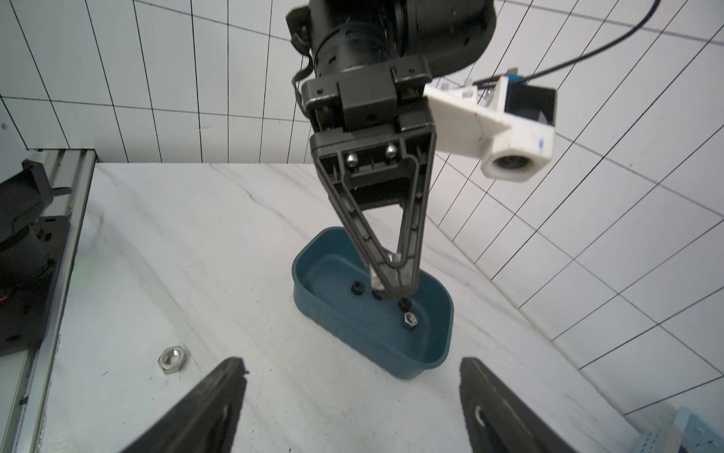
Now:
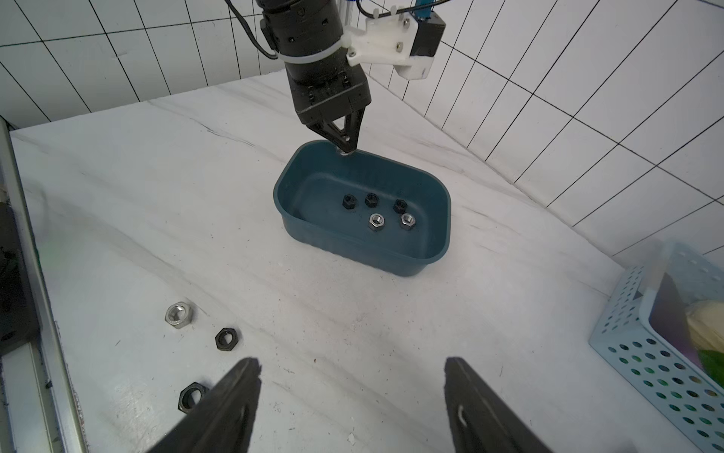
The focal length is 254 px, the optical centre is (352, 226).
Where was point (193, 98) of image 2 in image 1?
[245, 169]
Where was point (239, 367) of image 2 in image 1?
on the gripper
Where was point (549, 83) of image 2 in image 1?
[552, 225]
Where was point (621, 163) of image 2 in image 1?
[623, 314]
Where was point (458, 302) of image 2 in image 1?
[452, 423]
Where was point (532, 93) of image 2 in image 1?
[535, 230]
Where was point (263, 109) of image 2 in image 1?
[300, 190]
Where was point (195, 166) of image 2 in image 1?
[230, 224]
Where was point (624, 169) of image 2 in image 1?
[626, 320]
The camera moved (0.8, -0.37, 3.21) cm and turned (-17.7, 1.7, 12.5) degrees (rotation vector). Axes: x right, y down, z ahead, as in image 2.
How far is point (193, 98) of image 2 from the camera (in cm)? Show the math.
In image 1: (245, 169)
Lens distortion: small, but non-square pixels can throw off triangulation
Estimated depth ≈ 53.0 cm
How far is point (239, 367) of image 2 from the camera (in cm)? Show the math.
In image 1: it moves with the camera, so can't triangulate
Estimated depth ≈ 8.5 cm
